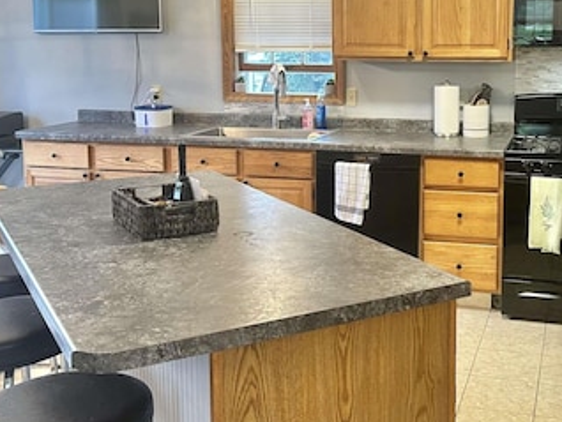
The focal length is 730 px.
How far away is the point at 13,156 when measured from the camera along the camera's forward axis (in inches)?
213

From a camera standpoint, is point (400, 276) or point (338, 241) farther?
point (338, 241)

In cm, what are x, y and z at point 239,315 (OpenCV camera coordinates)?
(-8, 20, 148)

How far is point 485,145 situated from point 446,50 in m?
0.61

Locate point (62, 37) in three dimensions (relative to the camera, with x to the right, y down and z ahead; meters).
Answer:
(-1.53, -1.24, 5.40)

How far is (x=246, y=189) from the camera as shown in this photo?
2759 mm

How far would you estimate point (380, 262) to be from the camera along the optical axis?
5.87 ft

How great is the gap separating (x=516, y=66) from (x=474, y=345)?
171 centimetres

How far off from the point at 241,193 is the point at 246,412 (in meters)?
1.27

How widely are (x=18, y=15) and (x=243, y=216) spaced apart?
3873 millimetres

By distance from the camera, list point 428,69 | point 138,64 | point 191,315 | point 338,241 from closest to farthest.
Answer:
1. point 191,315
2. point 338,241
3. point 428,69
4. point 138,64

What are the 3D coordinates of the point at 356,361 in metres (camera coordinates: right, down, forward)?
(0.16, 0.32, 1.59)

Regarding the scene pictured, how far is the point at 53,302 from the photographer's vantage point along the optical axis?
162 centimetres

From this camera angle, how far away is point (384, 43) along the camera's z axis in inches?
166

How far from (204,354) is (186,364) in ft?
1.00

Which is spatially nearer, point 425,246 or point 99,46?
point 425,246

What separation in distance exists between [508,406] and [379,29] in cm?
226

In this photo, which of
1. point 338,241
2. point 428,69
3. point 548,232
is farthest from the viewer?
point 428,69

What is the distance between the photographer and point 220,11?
490 cm

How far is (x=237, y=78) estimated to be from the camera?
5.01m

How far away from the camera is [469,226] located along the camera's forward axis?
3.92 metres

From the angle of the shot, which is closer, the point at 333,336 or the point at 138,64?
the point at 333,336

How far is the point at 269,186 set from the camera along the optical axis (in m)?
4.37
